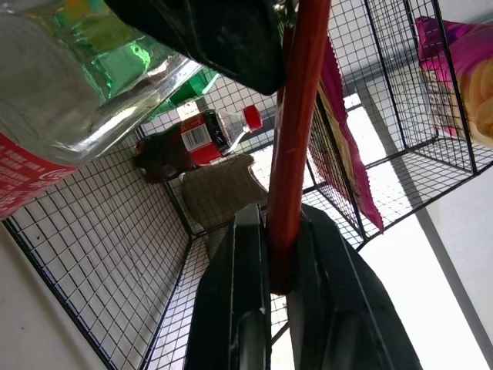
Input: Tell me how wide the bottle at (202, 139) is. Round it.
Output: ~2 inches.
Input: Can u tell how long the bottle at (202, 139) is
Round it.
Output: ~6 inches.
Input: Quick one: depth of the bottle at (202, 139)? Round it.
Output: ~13 inches.
